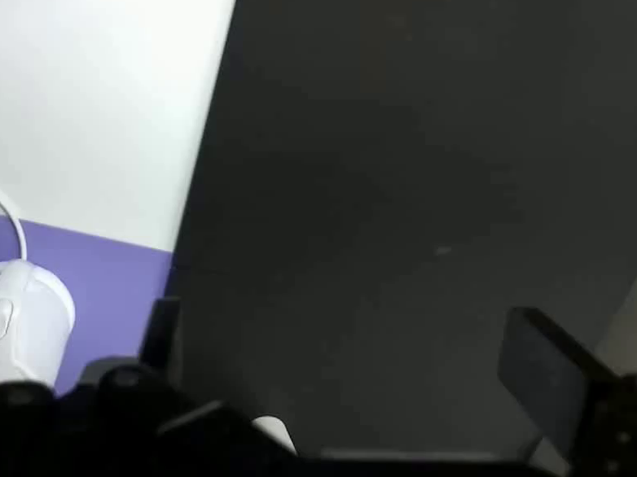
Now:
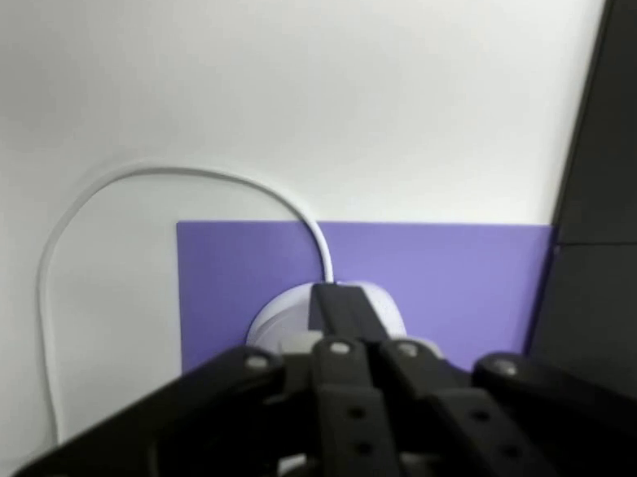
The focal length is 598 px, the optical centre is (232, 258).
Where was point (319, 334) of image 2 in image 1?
on the gripper
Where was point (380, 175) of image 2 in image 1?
[64, 197]
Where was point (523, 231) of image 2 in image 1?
[156, 253]
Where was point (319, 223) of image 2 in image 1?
[20, 220]
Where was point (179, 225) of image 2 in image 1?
out of view
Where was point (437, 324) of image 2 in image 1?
[98, 306]
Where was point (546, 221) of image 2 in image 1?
[170, 249]
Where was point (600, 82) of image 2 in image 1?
[200, 171]
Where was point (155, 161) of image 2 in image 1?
out of view
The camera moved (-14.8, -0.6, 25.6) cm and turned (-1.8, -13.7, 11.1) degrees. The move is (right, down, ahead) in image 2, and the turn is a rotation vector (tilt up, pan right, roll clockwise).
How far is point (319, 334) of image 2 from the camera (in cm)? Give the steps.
Same point in image 1: it moves with the camera, so can't triangulate
Depth by eye ≈ 14.6 cm
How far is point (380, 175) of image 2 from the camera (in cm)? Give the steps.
Same point in image 1: (64, 197)
Lens distortion: small
Corrected for the turn = (64, 197) rotated by (1.8, 13.7, -11.1) degrees = (200, 200)
Shift in x = 200 - 380 = -180 px
Pixels from centre = 200 - 232 = -32 px
Depth = (focal length · move right - pixels from centre · move ahead) / shift = (598 · (-14.8) - (-32) · 25.6) / (-180) = (-8850.4 - (-819.2)) / (-180) = -8031.2 / (-180) = 44.6 cm
